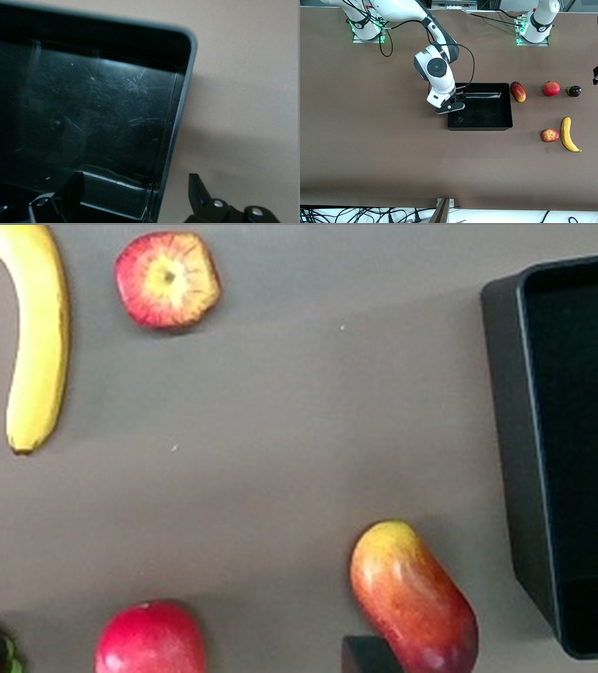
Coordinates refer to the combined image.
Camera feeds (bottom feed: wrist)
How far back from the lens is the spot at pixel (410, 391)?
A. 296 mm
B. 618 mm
B. 618 mm
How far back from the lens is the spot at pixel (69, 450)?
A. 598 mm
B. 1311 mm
A. 598 mm
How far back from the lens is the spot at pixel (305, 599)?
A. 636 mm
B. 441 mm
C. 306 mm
A. 636 mm
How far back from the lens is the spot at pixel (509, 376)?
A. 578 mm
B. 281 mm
A. 578 mm
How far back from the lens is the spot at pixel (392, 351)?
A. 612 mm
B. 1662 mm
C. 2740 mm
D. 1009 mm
A. 612 mm
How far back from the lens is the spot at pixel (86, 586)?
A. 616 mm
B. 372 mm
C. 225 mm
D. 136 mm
A. 616 mm
